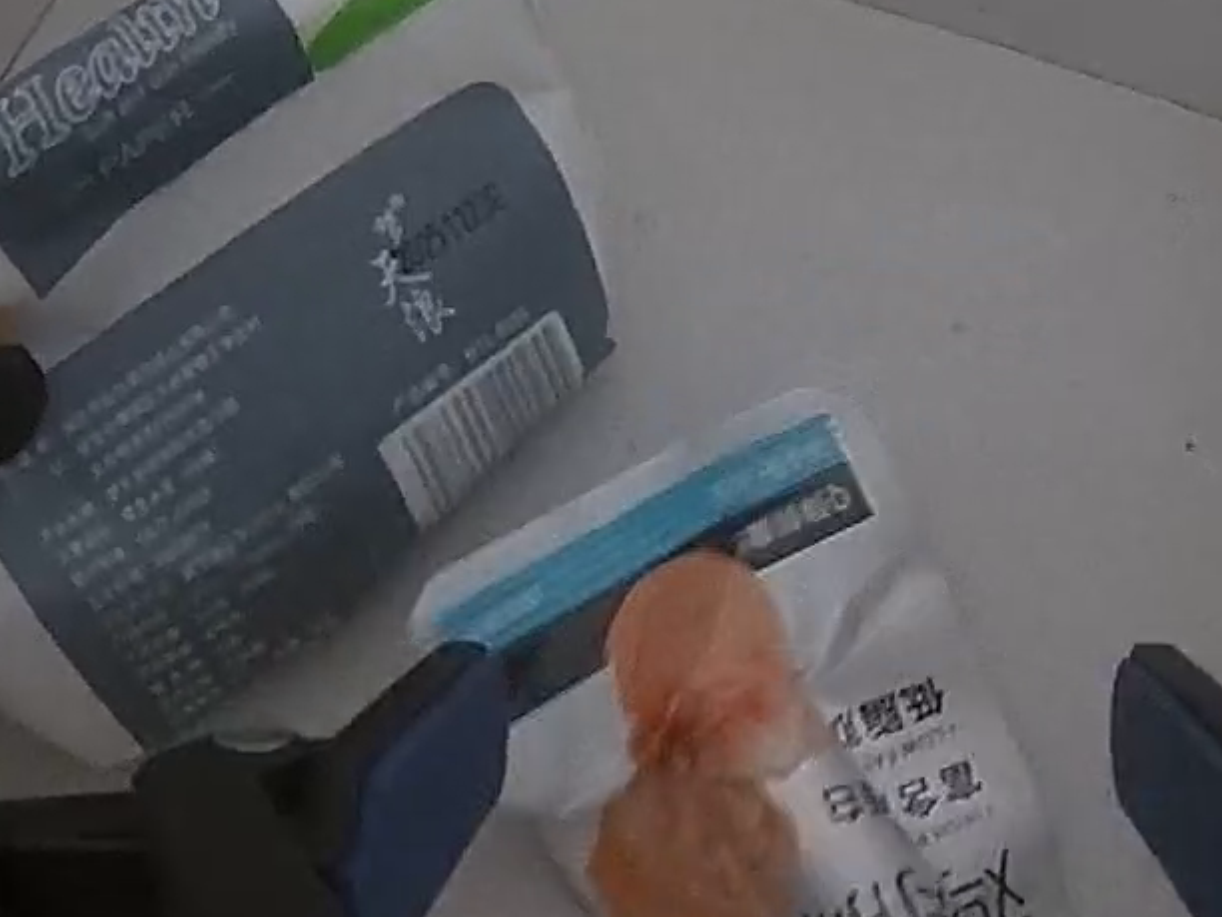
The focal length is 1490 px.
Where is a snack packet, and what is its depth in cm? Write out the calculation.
Pixel: (763, 754)
Edges: (589, 904), (999, 705)
Span in pixels = √((999 − 589)² + (904 − 705)²) = 456 px
Real span ≈ 6.1 cm
Distance = focal length × real span ÷ span in pixels = 1490 × 6.1 ÷ 456 = 19.9 cm
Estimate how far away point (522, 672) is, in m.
0.184
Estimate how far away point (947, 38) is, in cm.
25.6
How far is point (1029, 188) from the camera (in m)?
0.243
